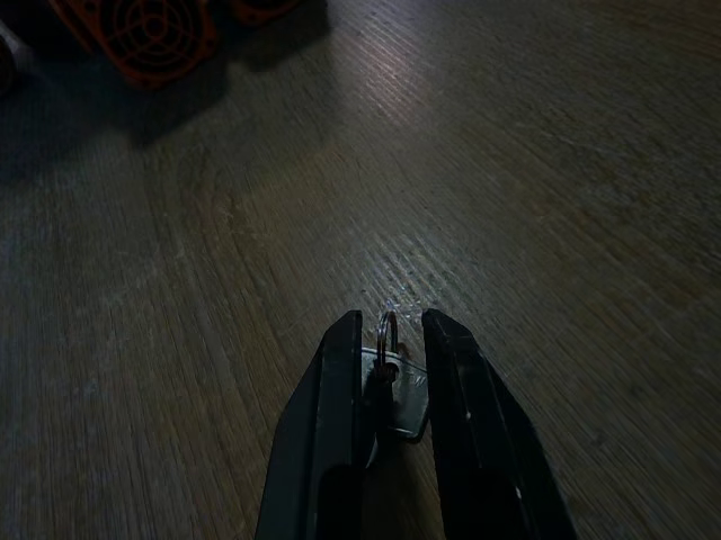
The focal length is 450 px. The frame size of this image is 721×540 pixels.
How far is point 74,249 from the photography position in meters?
0.19

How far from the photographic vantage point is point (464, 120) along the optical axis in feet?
0.55

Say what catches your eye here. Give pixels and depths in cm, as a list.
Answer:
- keys (395, 393): 11.3 cm

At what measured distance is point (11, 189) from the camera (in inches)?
9.16

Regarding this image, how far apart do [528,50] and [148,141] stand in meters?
0.18

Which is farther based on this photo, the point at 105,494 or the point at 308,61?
the point at 308,61

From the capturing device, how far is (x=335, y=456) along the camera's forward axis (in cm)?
6.9

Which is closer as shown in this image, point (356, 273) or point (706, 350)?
point (706, 350)

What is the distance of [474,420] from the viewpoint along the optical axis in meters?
0.07

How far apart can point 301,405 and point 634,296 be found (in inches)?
3.53

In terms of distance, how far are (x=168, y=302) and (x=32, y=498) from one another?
0.226 ft

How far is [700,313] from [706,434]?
29 millimetres

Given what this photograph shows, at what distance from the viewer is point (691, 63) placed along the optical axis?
0.495 feet

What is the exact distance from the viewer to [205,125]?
0.21m

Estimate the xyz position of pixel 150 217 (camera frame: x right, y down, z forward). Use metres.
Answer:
(-0.088, -0.023, 0.187)

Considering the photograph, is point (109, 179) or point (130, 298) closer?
point (130, 298)

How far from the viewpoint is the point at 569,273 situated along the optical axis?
0.402 feet

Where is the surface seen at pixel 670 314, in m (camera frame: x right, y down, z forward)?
(0.077, 0.010, 0.109)
